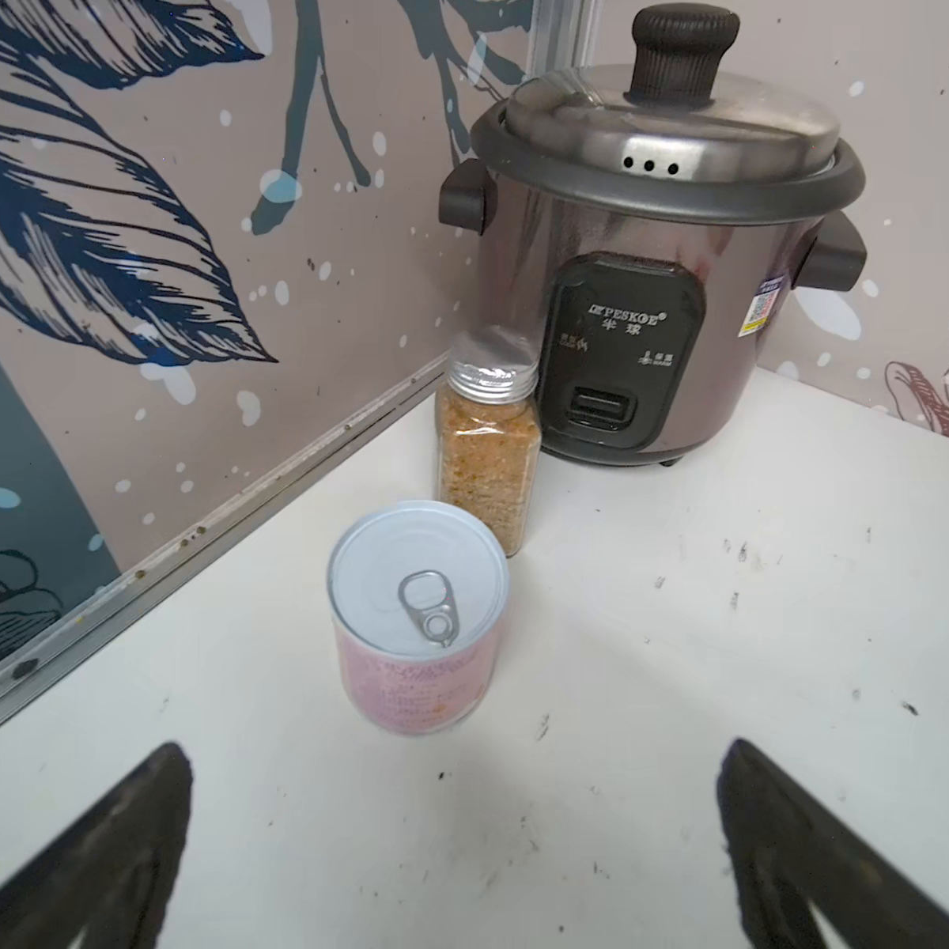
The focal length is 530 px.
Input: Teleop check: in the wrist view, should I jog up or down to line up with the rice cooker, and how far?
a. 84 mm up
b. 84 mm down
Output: a. 84 mm up
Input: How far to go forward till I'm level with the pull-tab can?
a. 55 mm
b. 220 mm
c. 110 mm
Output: c. 110 mm
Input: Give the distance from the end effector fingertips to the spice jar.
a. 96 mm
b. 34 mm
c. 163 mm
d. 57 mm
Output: c. 163 mm
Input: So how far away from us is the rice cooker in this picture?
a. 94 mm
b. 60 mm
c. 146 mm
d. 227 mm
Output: d. 227 mm
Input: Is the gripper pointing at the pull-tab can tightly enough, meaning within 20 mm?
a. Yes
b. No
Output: b. No
